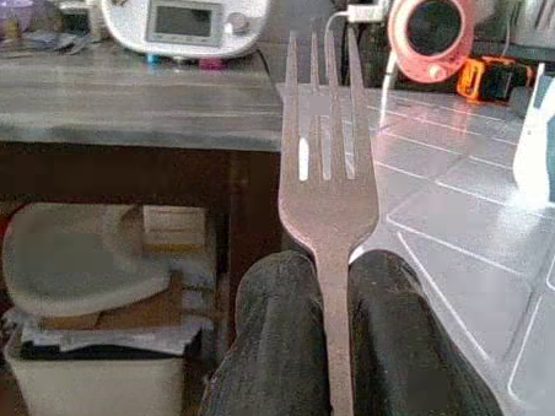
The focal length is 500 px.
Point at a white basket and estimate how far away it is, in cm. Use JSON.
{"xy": [73, 396], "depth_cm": 95.8}
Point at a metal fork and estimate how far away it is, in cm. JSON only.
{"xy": [329, 215], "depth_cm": 11.5}
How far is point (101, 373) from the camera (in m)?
0.924
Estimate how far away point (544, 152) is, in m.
0.378
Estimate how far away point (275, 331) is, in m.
0.069
